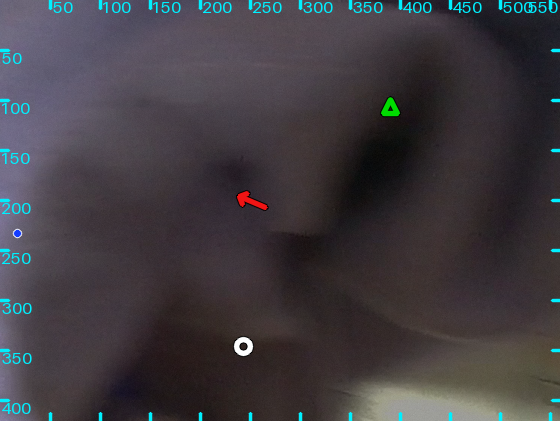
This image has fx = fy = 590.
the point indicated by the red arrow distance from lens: 103 millimeters
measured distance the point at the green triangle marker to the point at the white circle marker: 49 millimeters
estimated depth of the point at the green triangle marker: 95 millimeters
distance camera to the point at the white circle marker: 107 millimeters
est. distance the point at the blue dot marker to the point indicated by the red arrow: 46 millimeters
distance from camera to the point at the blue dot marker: 113 millimeters
